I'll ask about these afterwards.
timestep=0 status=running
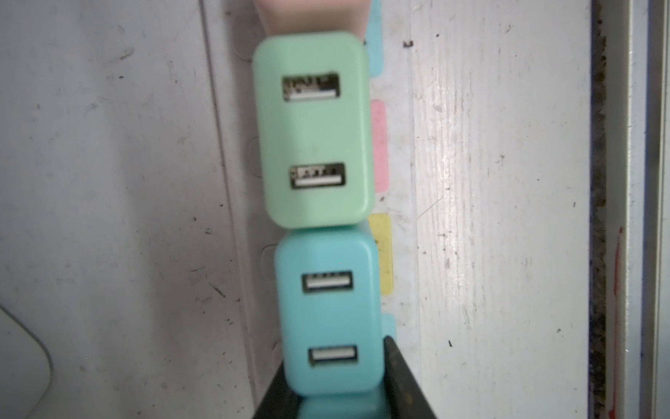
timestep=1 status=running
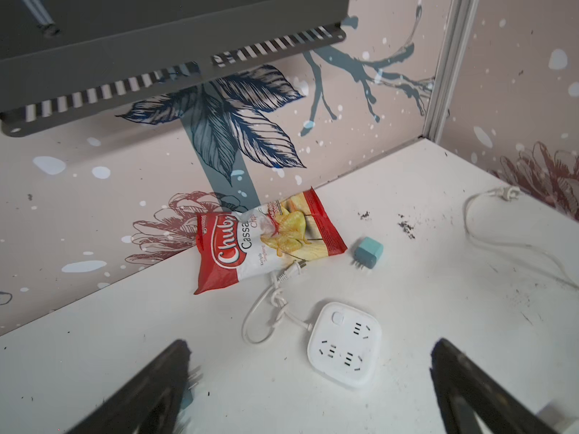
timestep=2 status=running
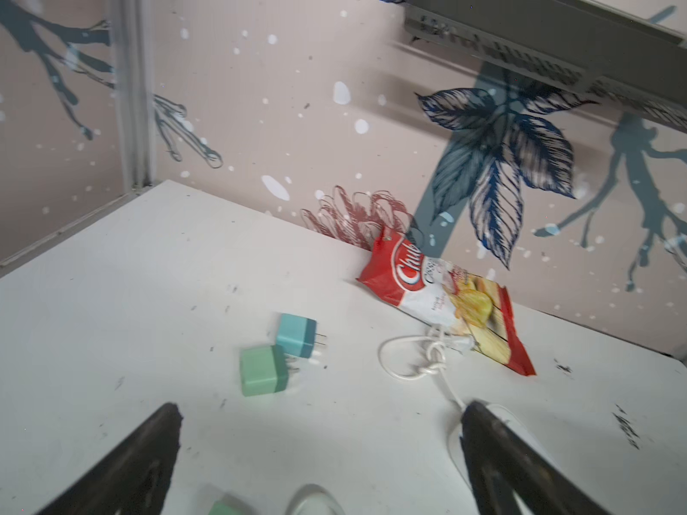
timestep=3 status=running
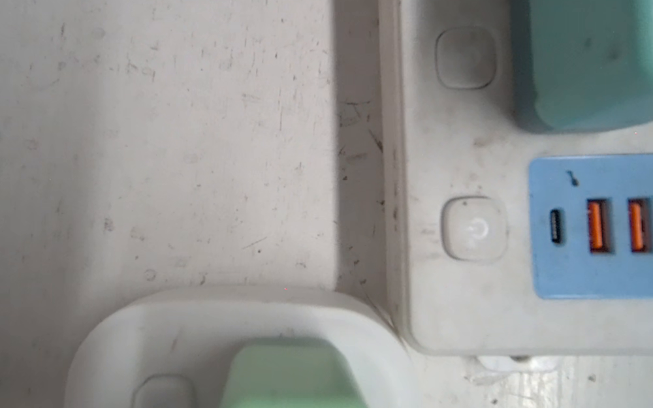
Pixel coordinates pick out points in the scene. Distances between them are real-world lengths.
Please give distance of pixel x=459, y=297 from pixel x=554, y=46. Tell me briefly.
~0.060 metres
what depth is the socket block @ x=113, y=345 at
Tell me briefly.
The camera is 0.115 metres from the socket block @ x=113, y=345.
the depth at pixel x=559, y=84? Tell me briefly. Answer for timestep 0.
About 0.121 metres.
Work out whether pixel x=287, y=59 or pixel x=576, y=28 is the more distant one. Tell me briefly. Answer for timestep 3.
pixel x=287, y=59
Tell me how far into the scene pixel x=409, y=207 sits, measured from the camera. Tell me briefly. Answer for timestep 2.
It's about 0.583 metres away.
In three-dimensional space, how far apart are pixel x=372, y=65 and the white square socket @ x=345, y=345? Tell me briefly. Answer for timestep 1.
Around 0.549 metres.
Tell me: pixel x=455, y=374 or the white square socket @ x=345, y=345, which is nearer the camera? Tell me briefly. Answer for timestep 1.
Pixel x=455, y=374 sits closer.
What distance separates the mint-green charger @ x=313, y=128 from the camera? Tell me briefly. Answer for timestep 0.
The mint-green charger @ x=313, y=128 sits about 0.056 metres away.
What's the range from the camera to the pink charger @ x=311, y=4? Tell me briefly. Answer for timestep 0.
0.051 metres or so.
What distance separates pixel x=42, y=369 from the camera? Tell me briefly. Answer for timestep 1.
Looks like 0.445 metres.
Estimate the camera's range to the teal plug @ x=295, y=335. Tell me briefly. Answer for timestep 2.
It's roughly 0.342 metres from the lens.
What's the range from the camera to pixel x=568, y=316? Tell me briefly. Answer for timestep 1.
Roughly 0.344 metres.
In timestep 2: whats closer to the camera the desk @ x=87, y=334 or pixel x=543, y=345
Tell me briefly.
The desk @ x=87, y=334, by the look of it.
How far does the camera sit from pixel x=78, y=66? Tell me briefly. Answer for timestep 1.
0.233 metres or so.
